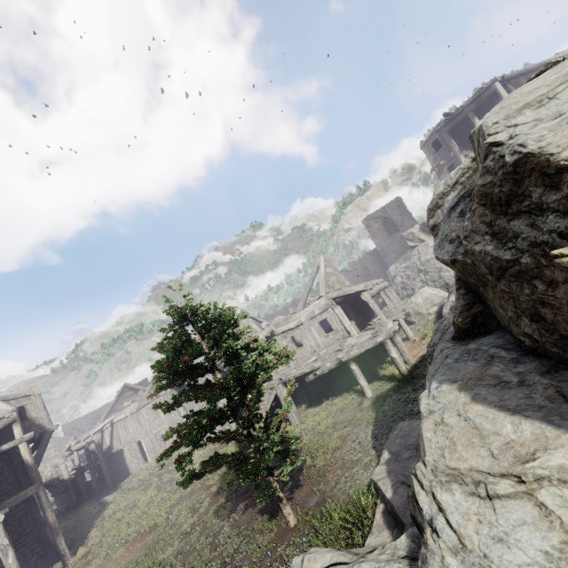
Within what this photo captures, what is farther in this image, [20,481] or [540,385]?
[20,481]

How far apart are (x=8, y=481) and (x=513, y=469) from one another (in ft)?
81.3

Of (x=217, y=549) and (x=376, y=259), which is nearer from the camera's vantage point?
(x=217, y=549)

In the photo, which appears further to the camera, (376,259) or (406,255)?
(376,259)

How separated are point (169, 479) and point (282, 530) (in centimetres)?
1471

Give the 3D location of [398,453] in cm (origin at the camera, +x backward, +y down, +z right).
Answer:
(-780, 467, 316)

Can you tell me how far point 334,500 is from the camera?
28.3 feet

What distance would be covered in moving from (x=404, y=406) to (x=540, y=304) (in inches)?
381

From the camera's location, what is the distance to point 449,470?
3.89m

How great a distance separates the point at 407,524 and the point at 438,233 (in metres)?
5.56

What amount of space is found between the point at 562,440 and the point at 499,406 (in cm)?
72

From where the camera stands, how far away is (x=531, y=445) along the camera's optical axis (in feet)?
11.3

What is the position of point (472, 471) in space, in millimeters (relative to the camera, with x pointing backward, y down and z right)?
(-3707, 2450, 2462)

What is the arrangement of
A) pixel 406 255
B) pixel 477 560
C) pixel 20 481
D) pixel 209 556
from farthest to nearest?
1. pixel 406 255
2. pixel 20 481
3. pixel 209 556
4. pixel 477 560

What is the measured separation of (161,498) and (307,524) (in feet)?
44.4

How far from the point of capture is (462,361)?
16.7ft

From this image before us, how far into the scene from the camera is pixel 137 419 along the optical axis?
27250mm

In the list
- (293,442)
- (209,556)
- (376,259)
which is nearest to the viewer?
(293,442)

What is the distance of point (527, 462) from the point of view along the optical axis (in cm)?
338

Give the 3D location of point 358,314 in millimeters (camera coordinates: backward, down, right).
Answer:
(-20953, 2259, 5467)

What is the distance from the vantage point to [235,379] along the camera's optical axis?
7715mm

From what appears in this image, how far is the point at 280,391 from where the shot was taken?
17.0m

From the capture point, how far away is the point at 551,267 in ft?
9.70
